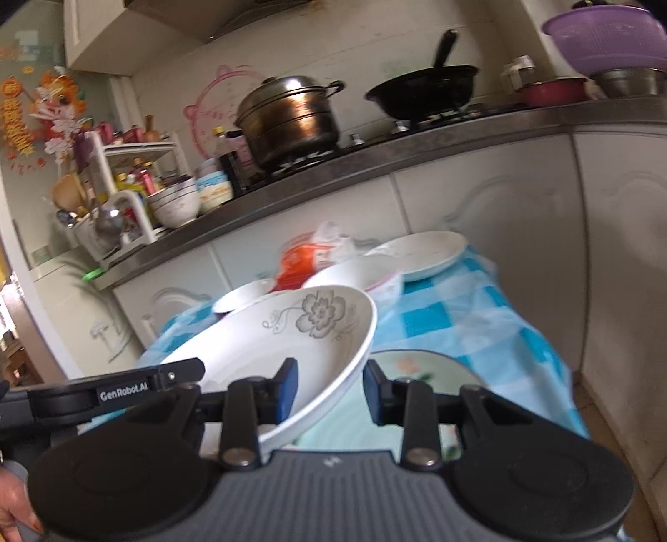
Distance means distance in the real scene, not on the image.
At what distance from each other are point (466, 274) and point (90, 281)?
0.99 m

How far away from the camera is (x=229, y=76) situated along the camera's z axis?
923 mm

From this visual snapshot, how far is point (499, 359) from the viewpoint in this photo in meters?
0.25

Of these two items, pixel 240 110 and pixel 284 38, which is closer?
pixel 240 110

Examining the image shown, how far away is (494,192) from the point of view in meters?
0.52

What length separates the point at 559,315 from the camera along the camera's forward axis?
23.83 inches

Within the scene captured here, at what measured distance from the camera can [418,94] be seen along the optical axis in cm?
60.9

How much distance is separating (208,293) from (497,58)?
1.24 metres

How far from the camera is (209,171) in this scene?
834 mm

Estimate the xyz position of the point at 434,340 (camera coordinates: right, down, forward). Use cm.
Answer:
(10.6, 5.1, 31.2)

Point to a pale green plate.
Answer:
(421, 367)

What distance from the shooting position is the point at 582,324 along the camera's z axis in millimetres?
604

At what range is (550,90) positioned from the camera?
491 mm

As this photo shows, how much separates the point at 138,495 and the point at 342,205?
1.900 feet

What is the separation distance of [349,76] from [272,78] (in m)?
0.33

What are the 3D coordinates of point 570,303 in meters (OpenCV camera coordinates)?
(0.573, 0.028, 0.589)

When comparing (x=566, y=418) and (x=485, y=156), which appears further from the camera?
(x=485, y=156)

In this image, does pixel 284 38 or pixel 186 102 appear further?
pixel 186 102
